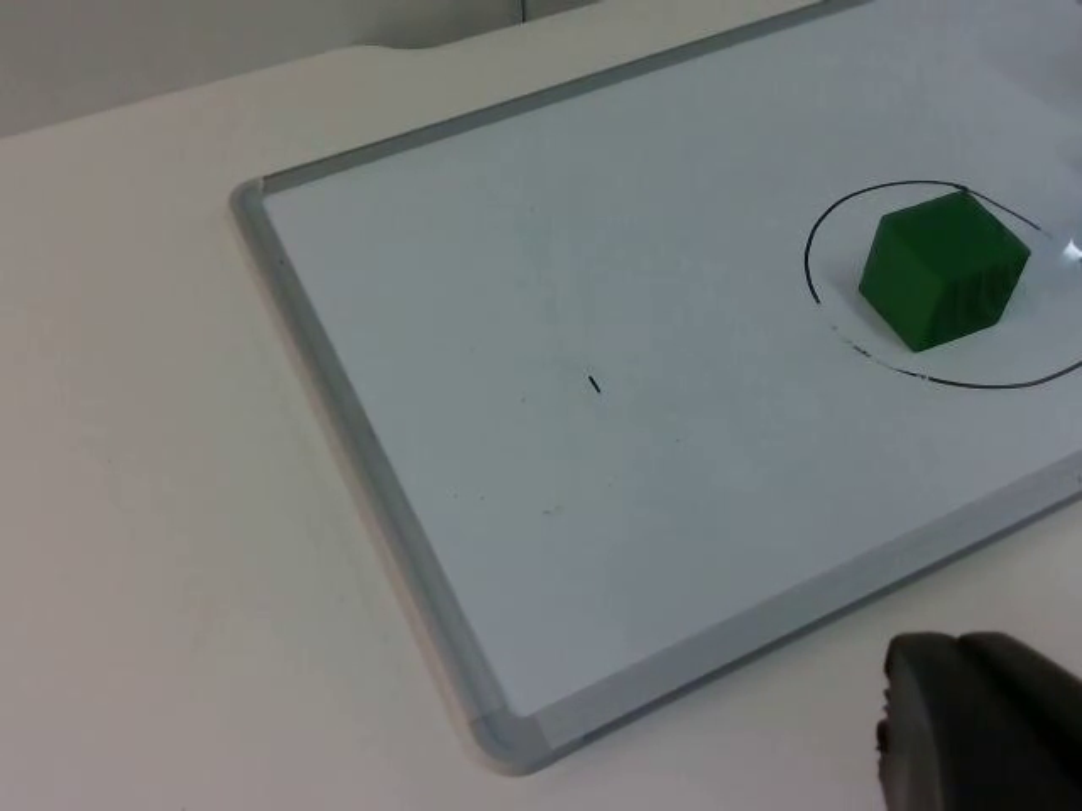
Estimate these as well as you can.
* **width (the green cube):** 3.0 inches
